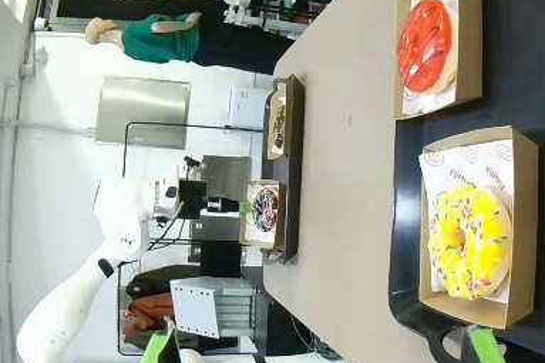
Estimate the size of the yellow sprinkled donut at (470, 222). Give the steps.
Physical span ≈ 8.8 cm
Opposite edges: (467, 298), (472, 185)
Apparent span = sqrt((472 - 467)^2 + (298 - 185)^2) = 113 px
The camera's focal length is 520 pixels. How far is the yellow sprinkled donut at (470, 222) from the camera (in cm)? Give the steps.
Distance = focal length * physical span / apparent span = 520 * 8.8 / 113 = 40.5 cm
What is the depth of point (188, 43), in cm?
292.0
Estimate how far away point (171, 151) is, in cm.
465.5
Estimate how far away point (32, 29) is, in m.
4.256
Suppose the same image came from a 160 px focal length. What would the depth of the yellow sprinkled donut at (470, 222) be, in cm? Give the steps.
Distance = focal length * physical span / apparent span = 160 * 8.8 / 113 = 12.5 cm
